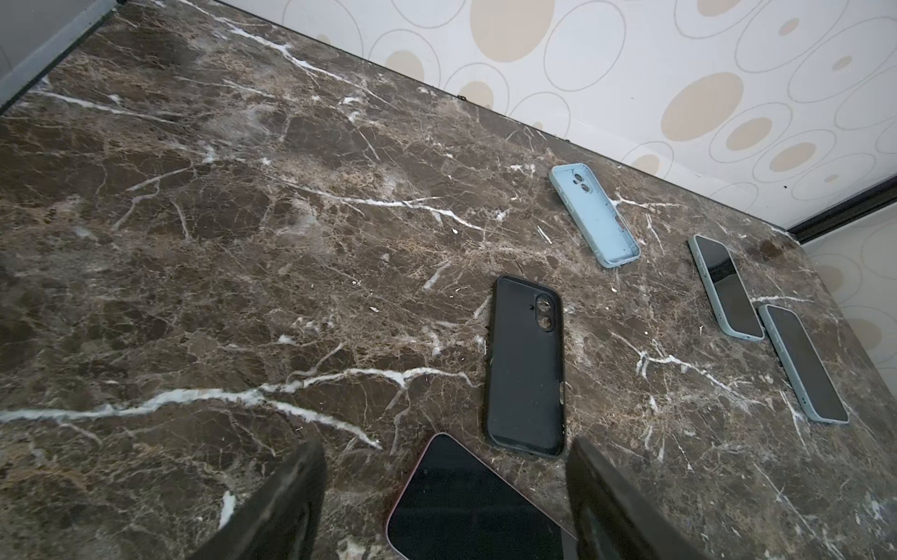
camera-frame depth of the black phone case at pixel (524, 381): Somewhere near 279 millimetres.
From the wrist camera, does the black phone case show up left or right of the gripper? Should be right.
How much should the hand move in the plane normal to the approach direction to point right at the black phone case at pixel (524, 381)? Go 74 millimetres right and 113 millimetres down.
